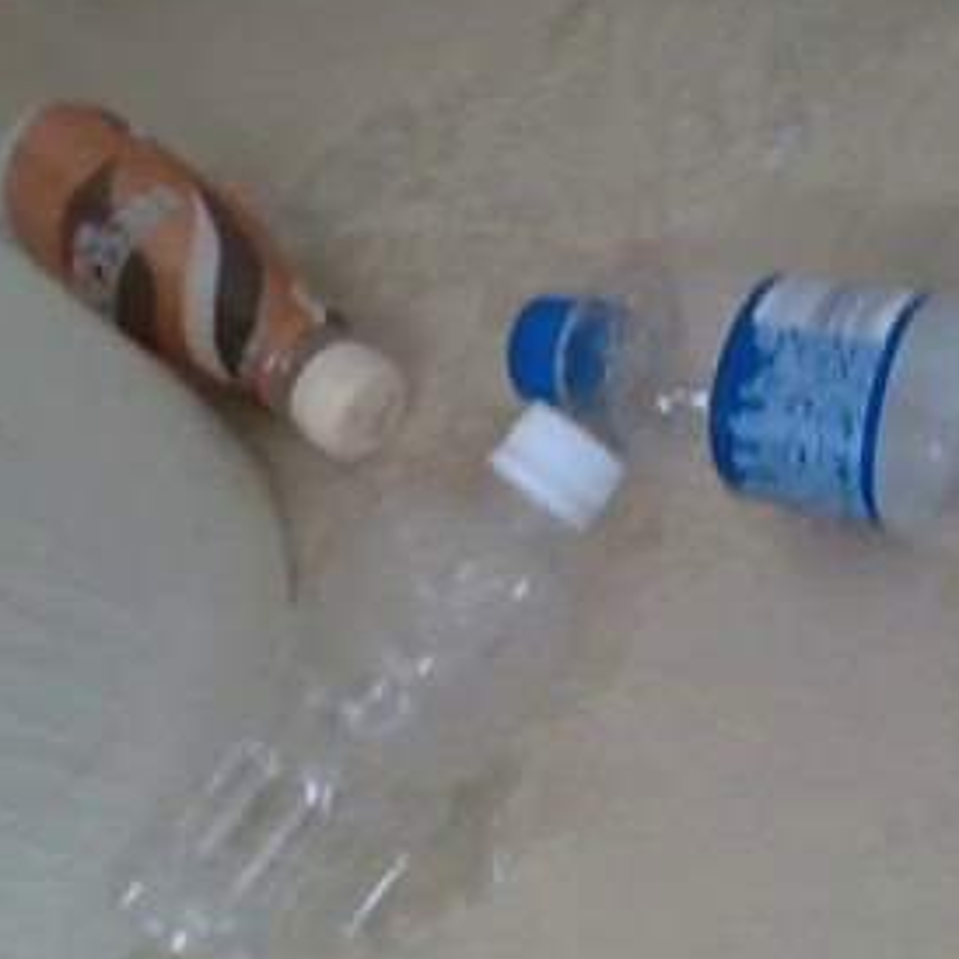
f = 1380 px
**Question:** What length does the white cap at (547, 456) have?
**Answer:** 3.0 centimeters

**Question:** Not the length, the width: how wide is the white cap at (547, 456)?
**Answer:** 2.1 centimeters

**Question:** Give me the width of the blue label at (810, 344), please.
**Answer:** 4.0 centimeters

